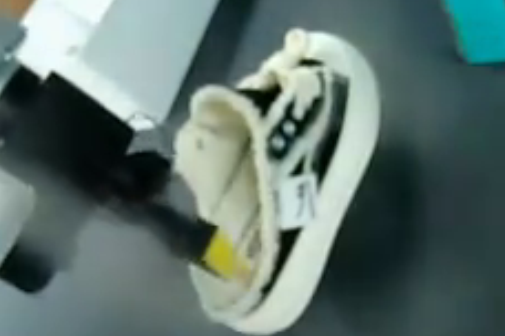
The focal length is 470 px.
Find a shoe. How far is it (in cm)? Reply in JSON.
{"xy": [273, 149], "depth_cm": 30.6}
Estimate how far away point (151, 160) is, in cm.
26.2
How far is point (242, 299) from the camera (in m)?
0.31
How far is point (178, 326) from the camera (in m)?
0.40
